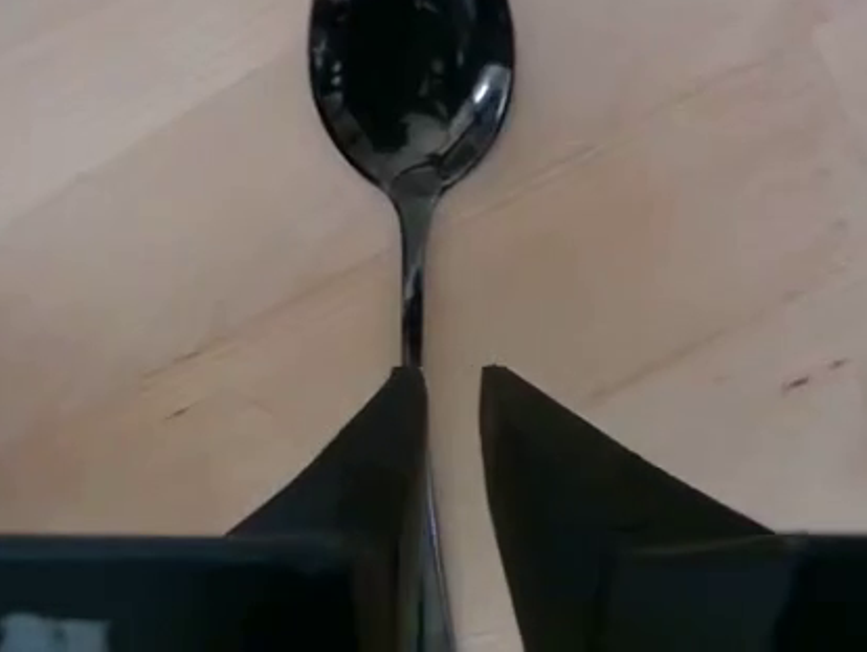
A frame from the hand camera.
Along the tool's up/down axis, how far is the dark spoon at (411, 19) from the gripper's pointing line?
Up by 5.8 centimeters.
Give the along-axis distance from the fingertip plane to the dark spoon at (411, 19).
4.0 centimeters.
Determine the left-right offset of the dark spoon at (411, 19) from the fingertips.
Left by 0.4 centimeters.
